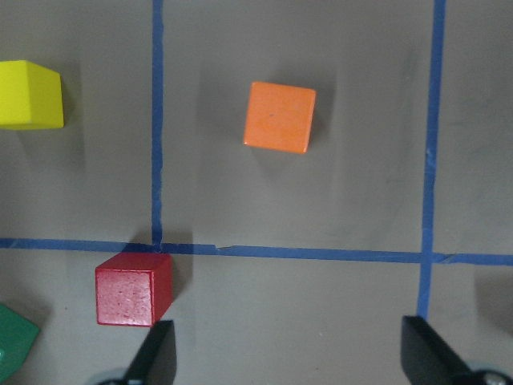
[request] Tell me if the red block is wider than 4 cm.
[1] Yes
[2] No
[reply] [1] Yes
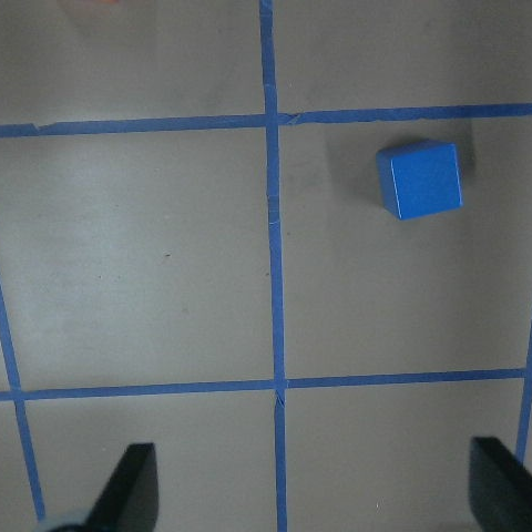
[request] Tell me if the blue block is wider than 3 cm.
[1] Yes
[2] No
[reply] [1] Yes
